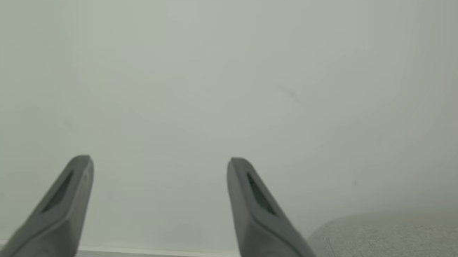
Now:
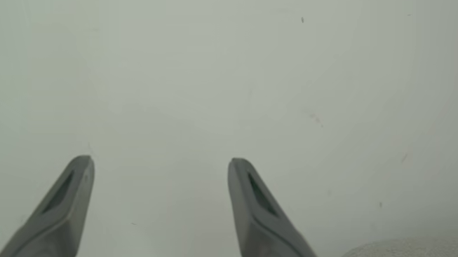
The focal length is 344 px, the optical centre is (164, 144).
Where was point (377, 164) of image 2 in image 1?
[354, 144]
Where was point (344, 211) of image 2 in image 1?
[321, 190]
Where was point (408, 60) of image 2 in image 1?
[388, 41]
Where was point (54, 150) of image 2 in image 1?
[35, 126]
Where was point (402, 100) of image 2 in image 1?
[381, 81]
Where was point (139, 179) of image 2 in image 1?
[121, 156]
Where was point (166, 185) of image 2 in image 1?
[148, 162]
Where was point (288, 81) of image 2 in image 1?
[271, 60]
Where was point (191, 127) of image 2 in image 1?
[174, 104]
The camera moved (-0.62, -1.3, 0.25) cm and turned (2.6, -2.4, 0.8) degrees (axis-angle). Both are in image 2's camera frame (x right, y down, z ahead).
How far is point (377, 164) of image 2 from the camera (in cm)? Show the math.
Same point in image 1: (354, 144)
Lens distortion: small
Corrected for the turn = (354, 144) rotated by (-2.6, 2.4, -0.8) degrees = (374, 157)
Parallax in y = 157 - 164 = -7 px, too small to triangulate
Depth by eye ≈ 60.3 cm
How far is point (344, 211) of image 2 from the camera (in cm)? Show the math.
Same point in image 1: (321, 190)
Lens distortion: small
Corrected for the turn = (321, 190) rotated by (-2.6, 2.4, -0.8) degrees = (341, 205)
Parallax in y = 205 - 211 = -6 px, too small to triangulate
Depth by eye ≈ 64.4 cm
